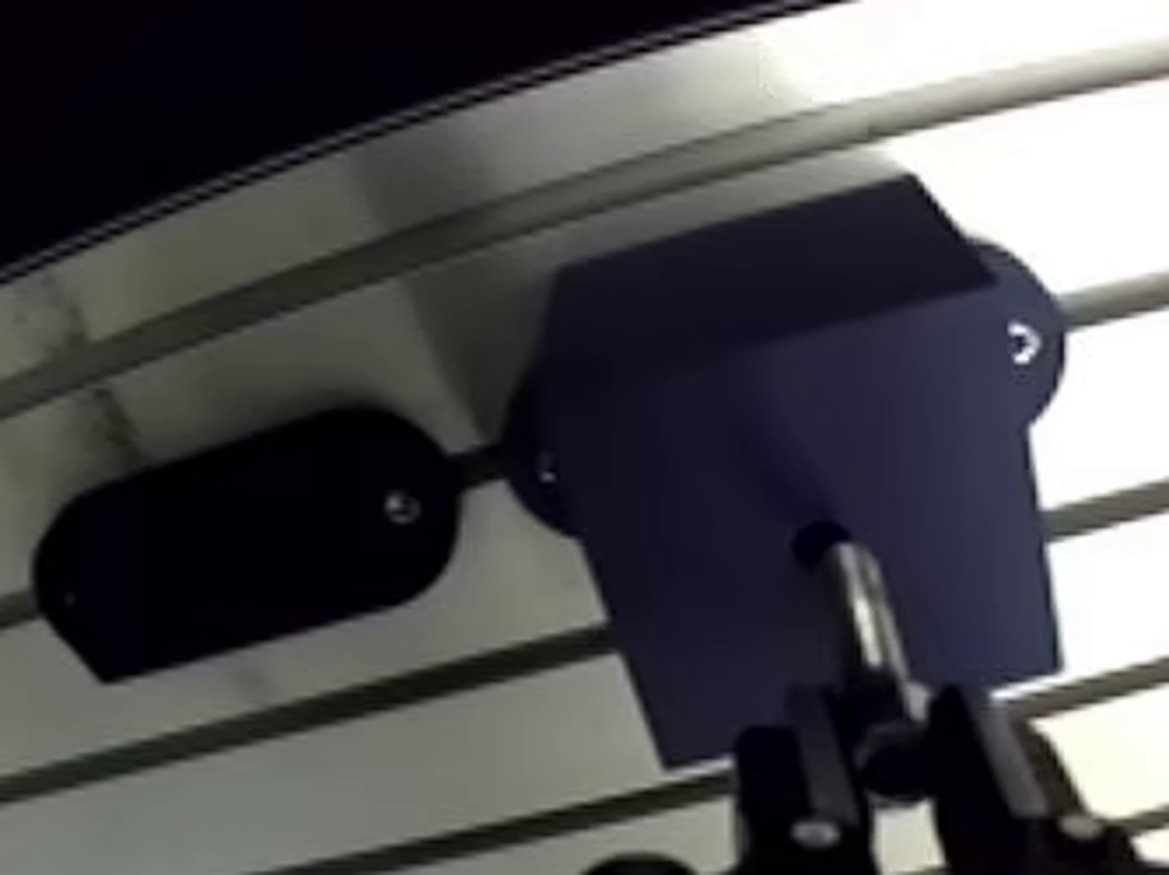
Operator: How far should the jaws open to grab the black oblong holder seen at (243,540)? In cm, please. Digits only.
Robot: 4.4
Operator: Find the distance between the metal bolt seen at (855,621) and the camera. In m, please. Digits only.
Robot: 0.191
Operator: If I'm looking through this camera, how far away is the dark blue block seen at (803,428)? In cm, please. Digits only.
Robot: 20.7
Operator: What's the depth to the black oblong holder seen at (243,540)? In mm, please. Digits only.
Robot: 282
